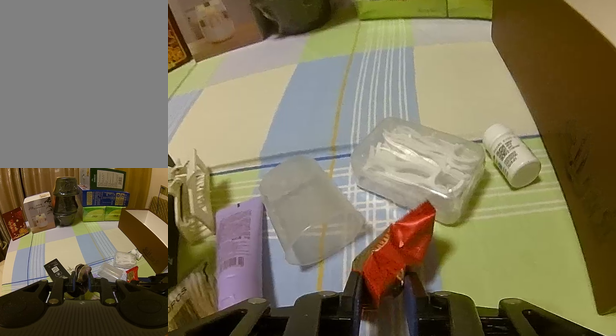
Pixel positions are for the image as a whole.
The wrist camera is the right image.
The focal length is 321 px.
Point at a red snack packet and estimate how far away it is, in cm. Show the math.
Pixel: (398, 250)
Endpoints: (382, 234), (413, 266)
Size in pixels = √((413 − 382)² + (266 − 234)²) = 45 px
Physical size ≈ 2.0 cm
Distance from the camera = focal length × physical size ÷ size in pixels = 321 × 2.0 ÷ 45 = 14.3 cm
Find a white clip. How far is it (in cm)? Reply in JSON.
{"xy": [189, 192], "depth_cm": 22.0}
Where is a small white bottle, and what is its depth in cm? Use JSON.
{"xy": [512, 156], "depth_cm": 20.8}
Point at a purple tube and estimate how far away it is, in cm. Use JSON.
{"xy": [238, 245], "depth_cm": 19.8}
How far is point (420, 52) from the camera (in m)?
0.341
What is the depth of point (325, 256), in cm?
20.8
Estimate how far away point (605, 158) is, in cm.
14.3
